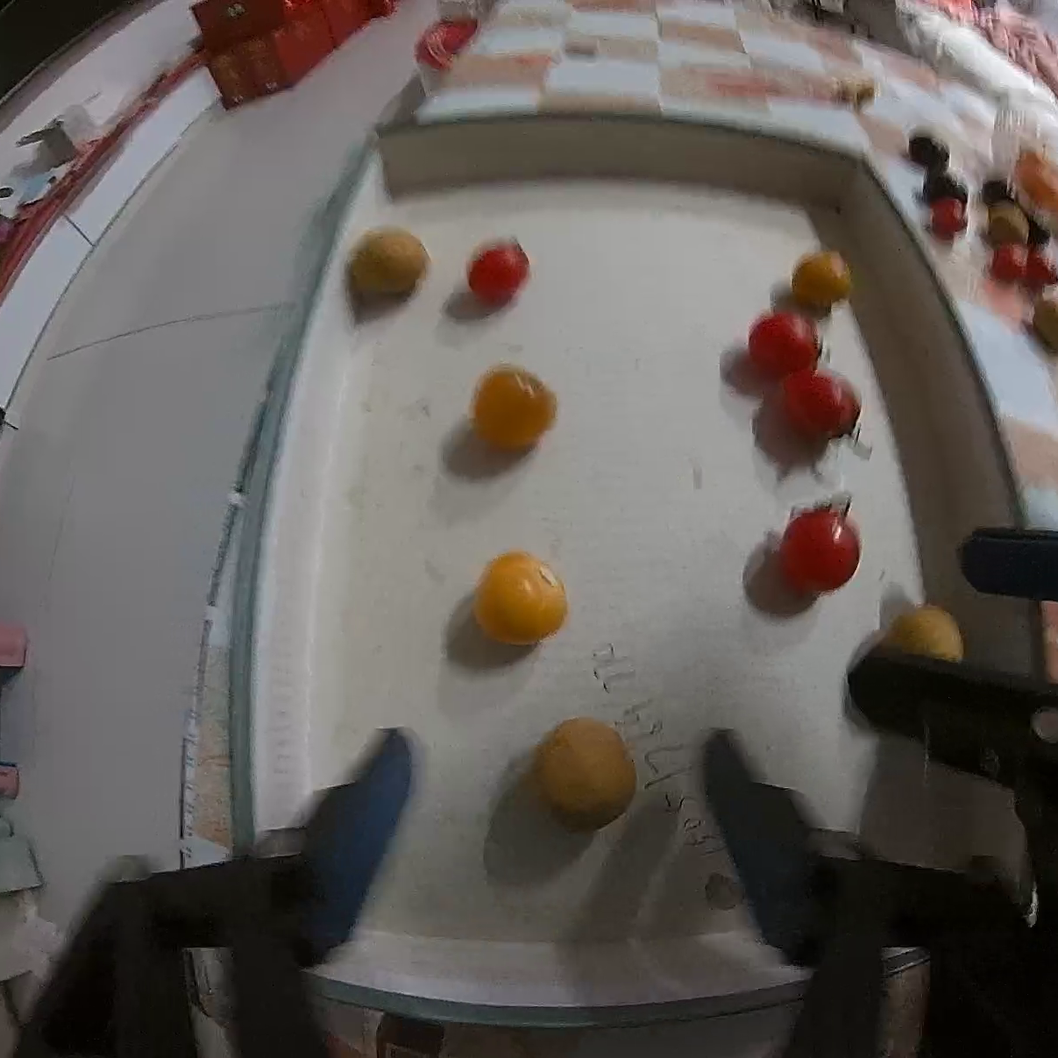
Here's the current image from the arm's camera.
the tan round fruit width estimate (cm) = 2.3
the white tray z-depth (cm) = 14.4
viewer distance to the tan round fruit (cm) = 11.1
